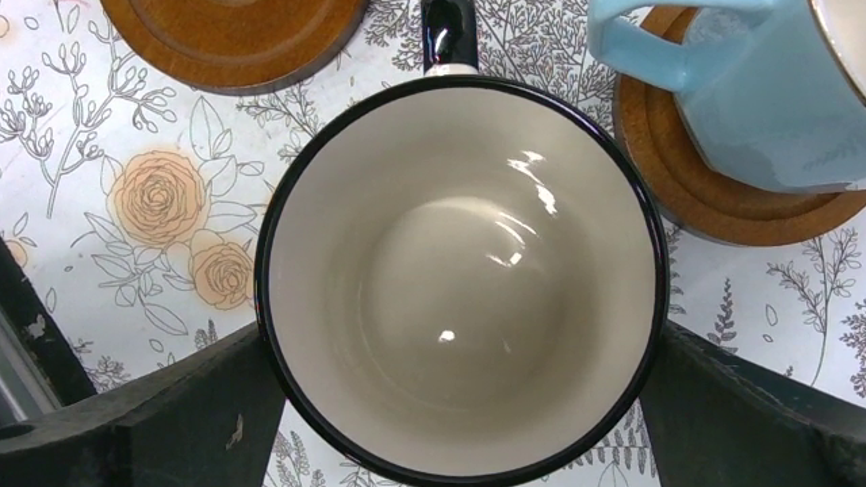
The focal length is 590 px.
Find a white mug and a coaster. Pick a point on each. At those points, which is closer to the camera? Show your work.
White mug: pixel (463, 264), depth ≈ 14.7 cm
Coaster: pixel (742, 214), depth ≈ 22.0 cm
Comparison: 14.7 < 22.0
Closer: white mug
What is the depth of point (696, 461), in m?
0.11
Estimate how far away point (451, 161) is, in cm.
14.2
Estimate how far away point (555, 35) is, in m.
0.23
